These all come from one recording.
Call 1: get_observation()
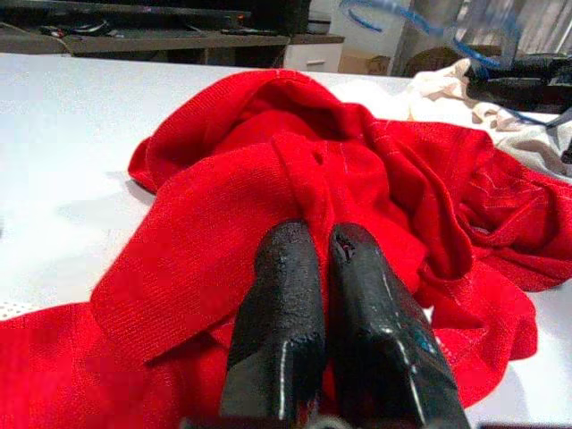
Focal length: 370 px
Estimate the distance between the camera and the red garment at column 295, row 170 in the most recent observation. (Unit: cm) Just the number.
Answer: 9.7
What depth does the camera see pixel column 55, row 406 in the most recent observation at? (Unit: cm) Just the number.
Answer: 10.5
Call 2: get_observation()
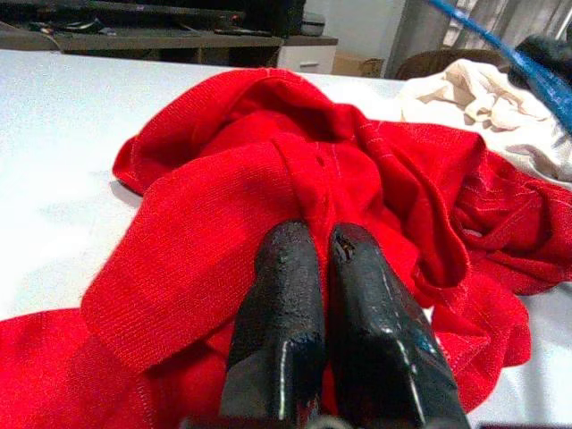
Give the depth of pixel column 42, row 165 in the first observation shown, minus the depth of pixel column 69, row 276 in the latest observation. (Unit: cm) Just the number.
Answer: 8.8
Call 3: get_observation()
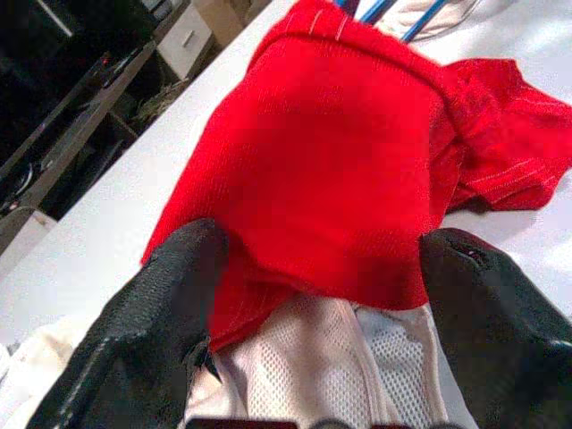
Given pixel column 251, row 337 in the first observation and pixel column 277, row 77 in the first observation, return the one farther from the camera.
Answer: pixel column 277, row 77 in the first observation
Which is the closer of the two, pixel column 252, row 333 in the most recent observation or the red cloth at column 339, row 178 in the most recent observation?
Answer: red cloth at column 339, row 178 in the most recent observation
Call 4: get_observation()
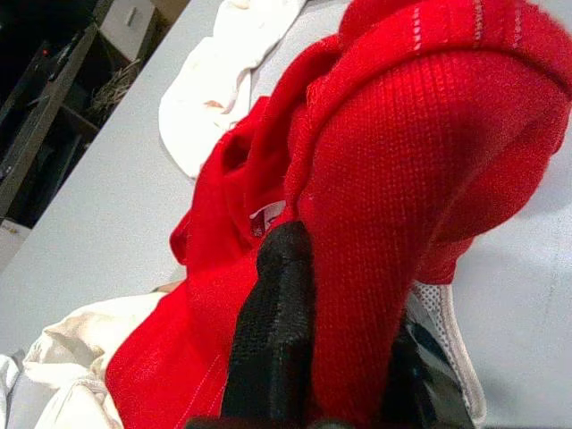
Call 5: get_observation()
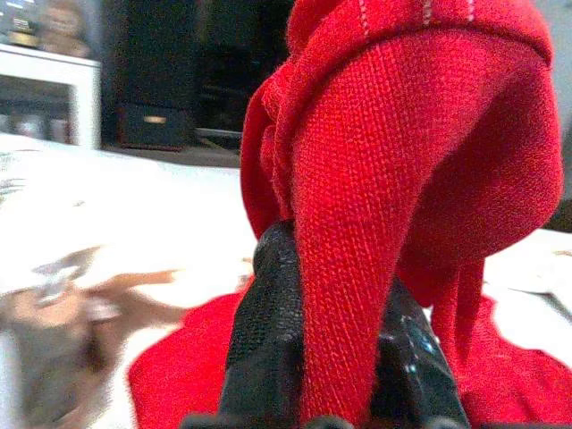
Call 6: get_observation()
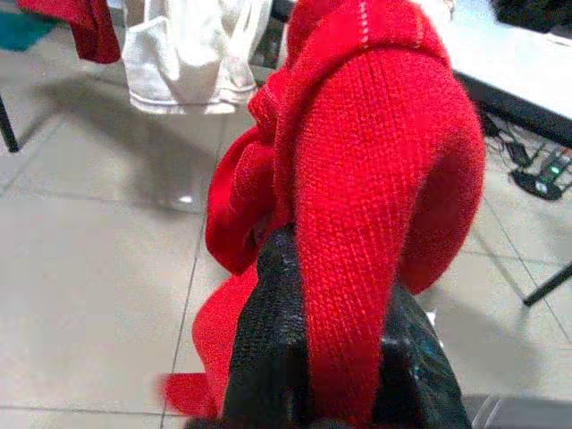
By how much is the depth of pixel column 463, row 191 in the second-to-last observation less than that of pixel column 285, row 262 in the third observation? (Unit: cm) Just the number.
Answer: 3.5
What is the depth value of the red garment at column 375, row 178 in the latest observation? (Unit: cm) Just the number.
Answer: 5.3
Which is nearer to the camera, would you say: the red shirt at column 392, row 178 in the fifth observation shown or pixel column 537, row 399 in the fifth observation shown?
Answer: red shirt at column 392, row 178 in the fifth observation shown
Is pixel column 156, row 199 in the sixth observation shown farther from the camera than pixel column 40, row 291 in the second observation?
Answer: yes
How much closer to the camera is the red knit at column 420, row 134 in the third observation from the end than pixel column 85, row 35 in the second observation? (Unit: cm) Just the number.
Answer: 105.2
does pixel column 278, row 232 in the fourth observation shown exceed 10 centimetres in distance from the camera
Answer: no
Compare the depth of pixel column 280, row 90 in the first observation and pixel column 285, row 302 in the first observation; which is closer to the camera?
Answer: pixel column 285, row 302 in the first observation
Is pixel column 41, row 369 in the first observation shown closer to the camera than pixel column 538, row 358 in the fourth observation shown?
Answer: yes
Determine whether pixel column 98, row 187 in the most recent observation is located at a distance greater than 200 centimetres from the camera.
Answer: no
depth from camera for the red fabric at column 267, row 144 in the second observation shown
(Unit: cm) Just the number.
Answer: 11.0
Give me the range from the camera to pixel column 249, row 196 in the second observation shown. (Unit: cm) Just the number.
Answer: 9.7
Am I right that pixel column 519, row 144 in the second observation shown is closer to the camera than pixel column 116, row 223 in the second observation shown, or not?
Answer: no
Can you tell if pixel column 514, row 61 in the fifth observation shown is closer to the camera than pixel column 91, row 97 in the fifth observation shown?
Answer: yes
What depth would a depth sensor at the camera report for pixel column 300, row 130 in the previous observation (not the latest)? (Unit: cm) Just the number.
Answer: 6.3
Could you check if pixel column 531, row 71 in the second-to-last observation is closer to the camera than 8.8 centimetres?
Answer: yes
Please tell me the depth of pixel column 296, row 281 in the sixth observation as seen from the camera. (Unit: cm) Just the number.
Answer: 6.2
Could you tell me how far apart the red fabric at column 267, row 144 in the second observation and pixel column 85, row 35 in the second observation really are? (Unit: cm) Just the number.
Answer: 127.9
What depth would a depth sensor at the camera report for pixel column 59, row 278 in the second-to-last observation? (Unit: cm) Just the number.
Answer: 18.2
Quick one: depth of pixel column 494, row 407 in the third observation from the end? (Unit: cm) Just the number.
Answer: 16.9
